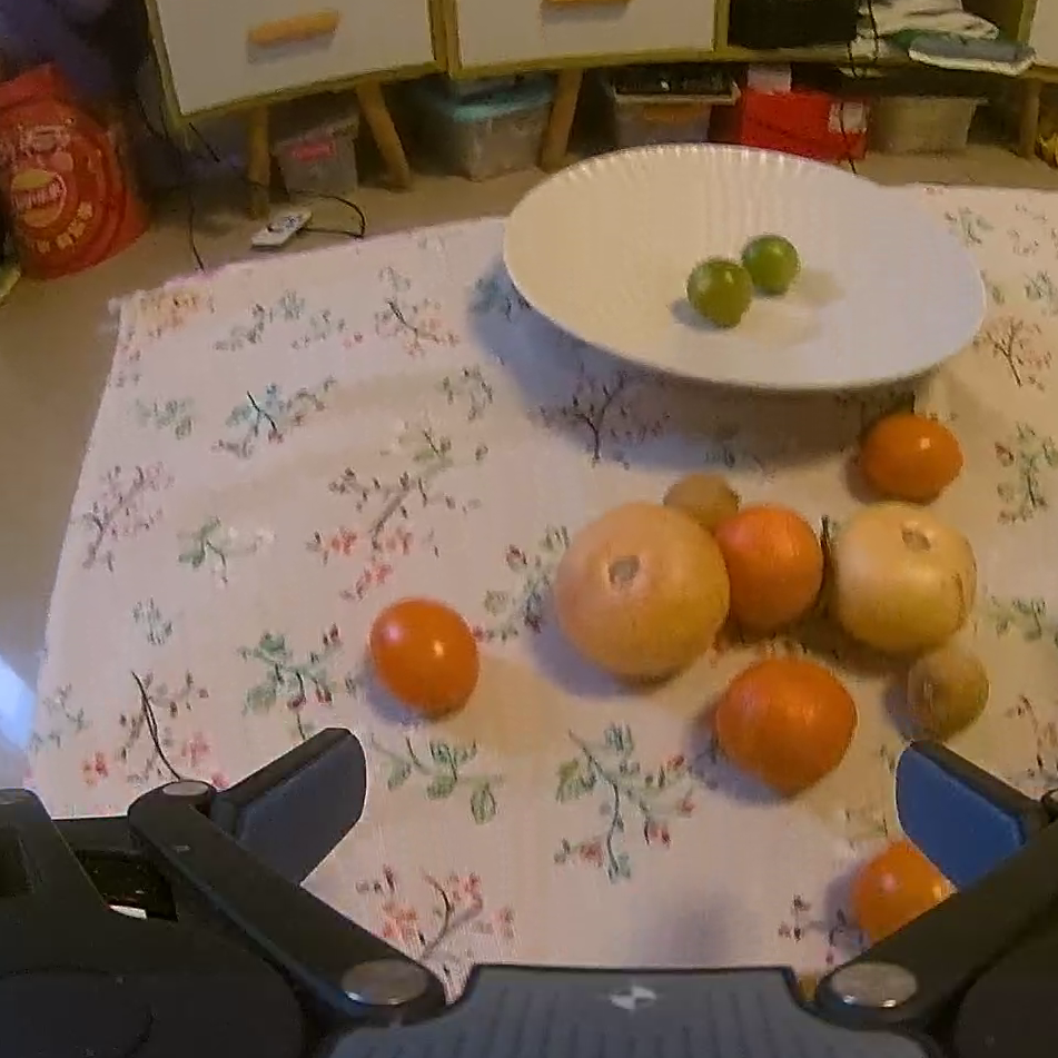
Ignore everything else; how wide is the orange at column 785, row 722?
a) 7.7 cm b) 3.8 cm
b) 3.8 cm

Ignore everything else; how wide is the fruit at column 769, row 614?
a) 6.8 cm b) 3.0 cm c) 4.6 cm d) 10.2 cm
b) 3.0 cm

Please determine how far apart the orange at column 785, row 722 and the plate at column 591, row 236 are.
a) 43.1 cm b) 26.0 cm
b) 26.0 cm

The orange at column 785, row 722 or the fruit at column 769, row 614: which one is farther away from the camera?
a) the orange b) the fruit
b) the fruit

